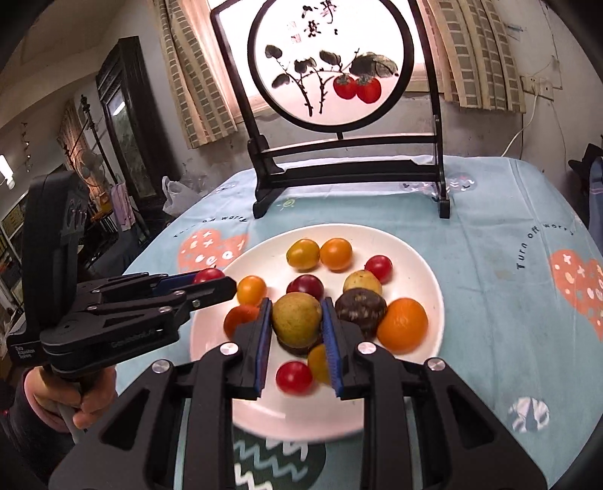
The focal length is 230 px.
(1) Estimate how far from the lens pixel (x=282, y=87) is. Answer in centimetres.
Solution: 35.5 cm.
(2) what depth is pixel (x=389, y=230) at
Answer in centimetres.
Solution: 31.5 cm.
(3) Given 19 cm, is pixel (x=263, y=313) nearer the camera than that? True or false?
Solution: True.
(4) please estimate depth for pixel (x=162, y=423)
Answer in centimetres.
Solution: 4.2 cm.
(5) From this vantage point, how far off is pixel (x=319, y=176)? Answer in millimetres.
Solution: 432 mm.
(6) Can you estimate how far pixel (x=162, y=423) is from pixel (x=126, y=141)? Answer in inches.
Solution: 73.1 in.
